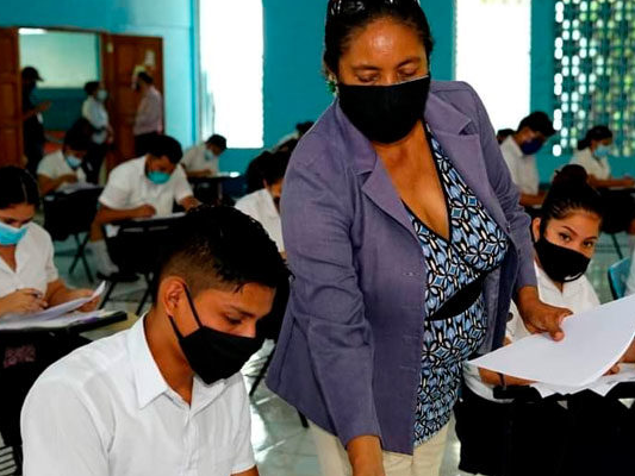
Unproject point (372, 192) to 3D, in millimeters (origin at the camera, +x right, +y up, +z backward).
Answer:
(86, 72, -1908)

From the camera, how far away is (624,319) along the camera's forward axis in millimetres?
2150

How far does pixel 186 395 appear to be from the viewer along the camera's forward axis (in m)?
1.84

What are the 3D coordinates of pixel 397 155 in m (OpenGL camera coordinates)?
(0.13, 0.14, -2.03)

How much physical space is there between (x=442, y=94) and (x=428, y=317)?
41 centimetres

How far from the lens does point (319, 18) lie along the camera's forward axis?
1446 cm

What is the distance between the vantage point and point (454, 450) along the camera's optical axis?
176 inches

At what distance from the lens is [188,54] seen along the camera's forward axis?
1571 centimetres

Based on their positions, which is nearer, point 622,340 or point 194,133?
point 622,340

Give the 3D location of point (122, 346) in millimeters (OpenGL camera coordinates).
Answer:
(-283, -158, -1782)

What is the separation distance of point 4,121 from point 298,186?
35.4 ft

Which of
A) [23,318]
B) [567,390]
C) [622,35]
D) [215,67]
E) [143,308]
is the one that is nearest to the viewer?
[567,390]

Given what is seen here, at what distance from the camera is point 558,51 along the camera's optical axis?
12649 millimetres

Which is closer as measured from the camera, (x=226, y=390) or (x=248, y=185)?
(x=226, y=390)

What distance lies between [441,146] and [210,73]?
13941mm

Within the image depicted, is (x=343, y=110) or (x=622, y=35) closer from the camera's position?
(x=343, y=110)

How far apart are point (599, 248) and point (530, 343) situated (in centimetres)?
792

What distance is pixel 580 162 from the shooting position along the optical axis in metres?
9.54

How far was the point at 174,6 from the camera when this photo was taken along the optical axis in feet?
50.1

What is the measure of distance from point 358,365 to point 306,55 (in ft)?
42.5

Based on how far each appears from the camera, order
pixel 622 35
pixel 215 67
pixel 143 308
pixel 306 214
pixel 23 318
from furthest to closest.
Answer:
pixel 215 67, pixel 622 35, pixel 143 308, pixel 23 318, pixel 306 214

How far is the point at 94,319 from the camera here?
3650 millimetres

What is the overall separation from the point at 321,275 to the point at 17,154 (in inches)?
433
